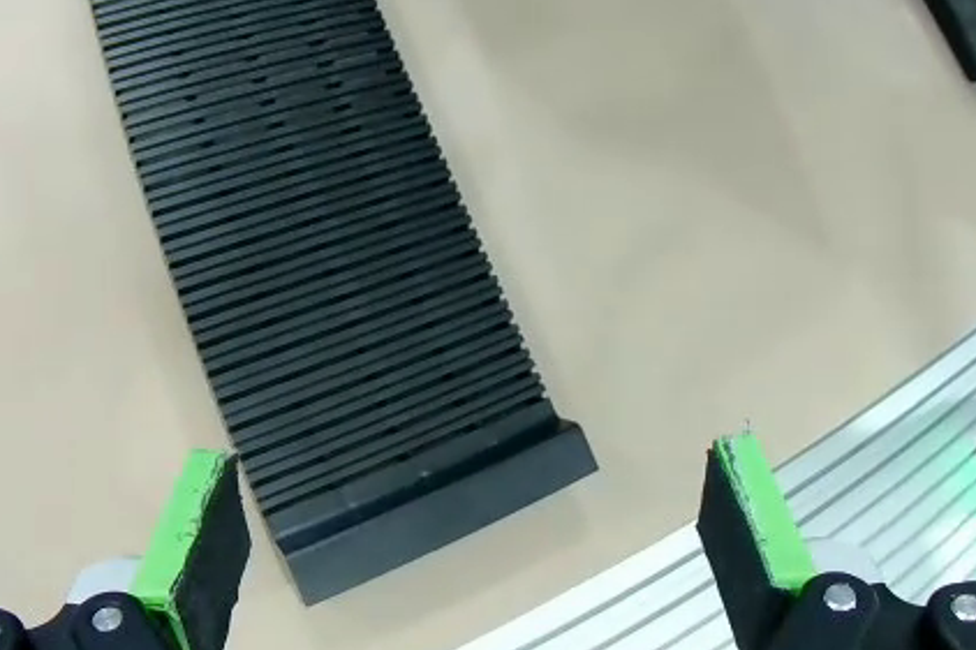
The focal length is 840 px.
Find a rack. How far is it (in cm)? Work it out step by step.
Location: (318, 197)
Edges: (161, 243), (428, 125)
Size in pixels = sqrt((428 - 161)^2 + (243 - 125)^2) = 292 px
Real size ≈ 17.6 cm
Depth = focal length * real size / size in pixels = 840 * 17.6 / 292 = 50.6 cm
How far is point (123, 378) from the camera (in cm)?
42.4
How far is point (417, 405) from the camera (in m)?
0.457
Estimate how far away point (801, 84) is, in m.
0.672
